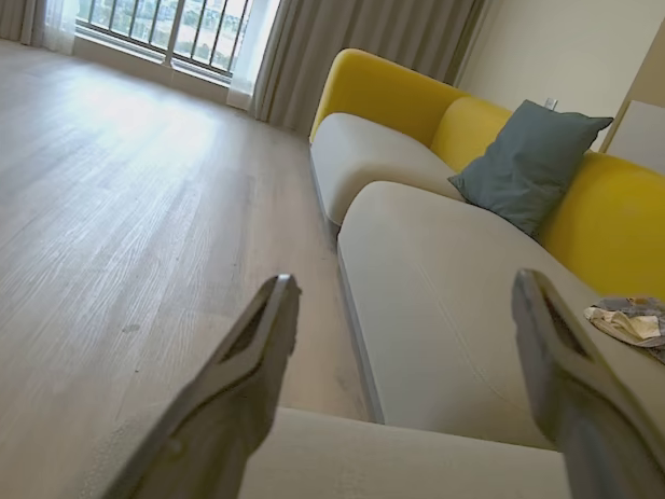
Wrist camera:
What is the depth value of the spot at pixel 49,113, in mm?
2160 mm
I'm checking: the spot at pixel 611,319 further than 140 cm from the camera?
no
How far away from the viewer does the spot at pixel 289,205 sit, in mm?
2096 mm
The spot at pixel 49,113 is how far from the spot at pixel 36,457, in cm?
169.6 cm
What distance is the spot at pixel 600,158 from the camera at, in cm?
144.5 cm
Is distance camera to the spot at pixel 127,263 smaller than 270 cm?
yes
